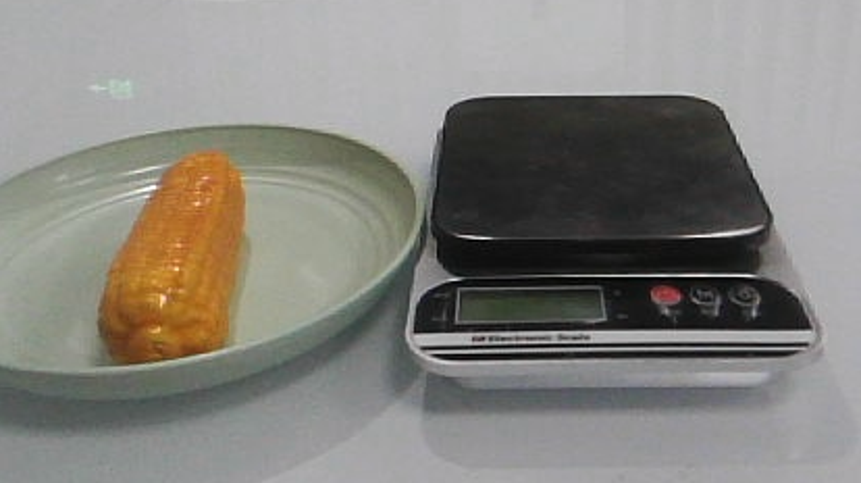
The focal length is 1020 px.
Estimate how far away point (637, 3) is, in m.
0.817
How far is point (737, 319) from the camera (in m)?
0.371
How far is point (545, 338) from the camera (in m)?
0.358
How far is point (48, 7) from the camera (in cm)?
82.5
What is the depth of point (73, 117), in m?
0.612
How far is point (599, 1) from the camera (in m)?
0.828
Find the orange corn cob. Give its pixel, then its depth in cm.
(173, 280), 35.1 cm
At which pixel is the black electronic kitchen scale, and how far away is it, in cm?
(595, 240), 39.4 cm
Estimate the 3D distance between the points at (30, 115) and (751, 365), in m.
0.471
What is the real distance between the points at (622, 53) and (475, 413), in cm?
39.0
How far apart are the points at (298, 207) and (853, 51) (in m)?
0.409
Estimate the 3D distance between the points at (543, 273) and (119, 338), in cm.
15.3
